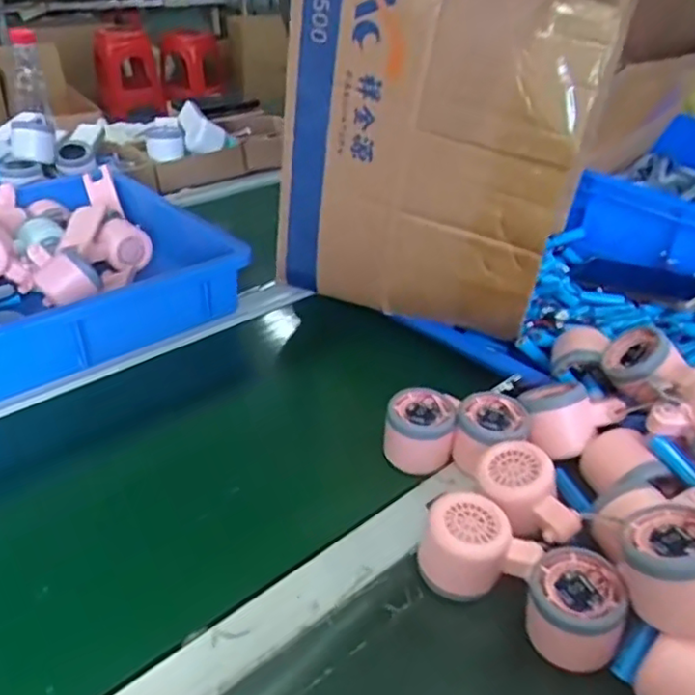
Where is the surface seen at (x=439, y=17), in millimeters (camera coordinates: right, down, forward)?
(72, -258, 507)

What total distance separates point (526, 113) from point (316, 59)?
19.2 cm

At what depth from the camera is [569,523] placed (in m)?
0.466

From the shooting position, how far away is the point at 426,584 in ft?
1.503

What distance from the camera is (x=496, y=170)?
530mm

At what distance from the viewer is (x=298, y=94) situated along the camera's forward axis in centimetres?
59.5

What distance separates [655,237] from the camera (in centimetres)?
81.0

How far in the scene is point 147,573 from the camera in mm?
876

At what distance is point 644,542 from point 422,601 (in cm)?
15.4

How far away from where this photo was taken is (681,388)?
51.8cm

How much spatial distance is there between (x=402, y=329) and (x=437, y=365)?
6.0cm

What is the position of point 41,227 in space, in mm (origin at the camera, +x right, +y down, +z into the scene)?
(-386, -152, 818)

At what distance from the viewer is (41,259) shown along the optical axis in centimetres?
71.6

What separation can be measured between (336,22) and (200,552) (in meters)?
0.692

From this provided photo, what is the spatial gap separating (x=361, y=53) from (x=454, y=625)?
17.84 inches

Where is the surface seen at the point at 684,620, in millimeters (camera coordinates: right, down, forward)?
(198, 160, 379)

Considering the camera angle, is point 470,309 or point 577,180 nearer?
point 470,309

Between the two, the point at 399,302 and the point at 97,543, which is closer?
the point at 399,302

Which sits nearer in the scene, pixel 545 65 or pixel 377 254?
pixel 545 65

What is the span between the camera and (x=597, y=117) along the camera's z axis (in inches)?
30.61

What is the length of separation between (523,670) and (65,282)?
58.2cm

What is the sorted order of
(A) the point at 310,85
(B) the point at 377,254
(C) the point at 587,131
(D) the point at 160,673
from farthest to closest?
(C) the point at 587,131 > (B) the point at 377,254 > (A) the point at 310,85 > (D) the point at 160,673

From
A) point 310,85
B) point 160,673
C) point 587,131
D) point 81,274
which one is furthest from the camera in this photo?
point 587,131
